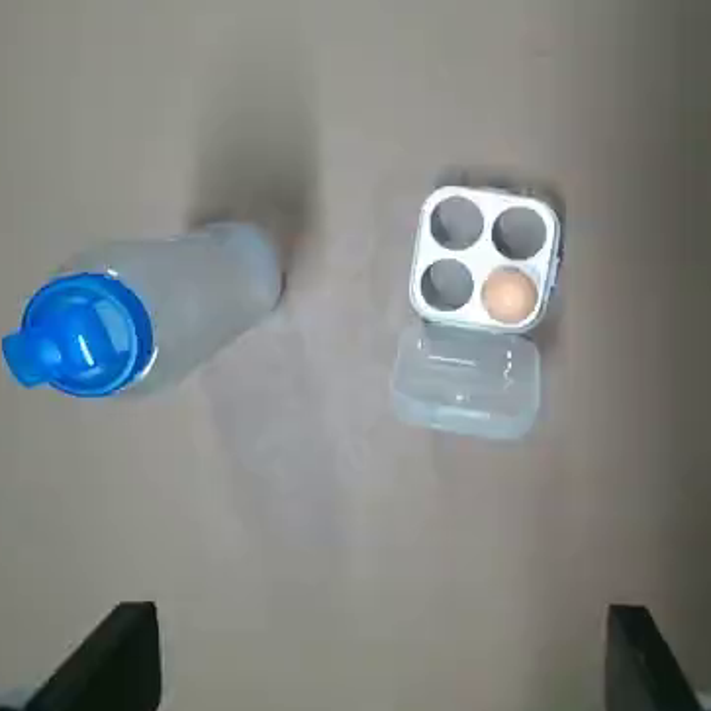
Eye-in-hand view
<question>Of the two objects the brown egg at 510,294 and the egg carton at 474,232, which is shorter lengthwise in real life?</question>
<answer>The brown egg</answer>
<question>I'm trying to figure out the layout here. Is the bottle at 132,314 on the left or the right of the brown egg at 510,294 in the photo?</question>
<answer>Left</answer>
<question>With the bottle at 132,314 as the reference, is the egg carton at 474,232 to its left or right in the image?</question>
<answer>Right</answer>
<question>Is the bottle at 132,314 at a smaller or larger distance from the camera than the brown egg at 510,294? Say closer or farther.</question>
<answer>Closer</answer>
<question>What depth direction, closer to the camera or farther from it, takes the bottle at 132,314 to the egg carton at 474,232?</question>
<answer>Farther</answer>
